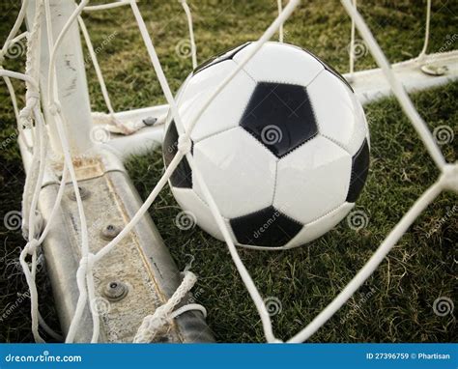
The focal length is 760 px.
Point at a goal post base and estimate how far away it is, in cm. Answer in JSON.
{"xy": [122, 268], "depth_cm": 83.6}
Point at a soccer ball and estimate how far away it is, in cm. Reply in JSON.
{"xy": [271, 147], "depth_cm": 77.5}
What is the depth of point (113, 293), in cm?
80.1
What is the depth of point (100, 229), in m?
0.88
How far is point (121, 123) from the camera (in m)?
1.06
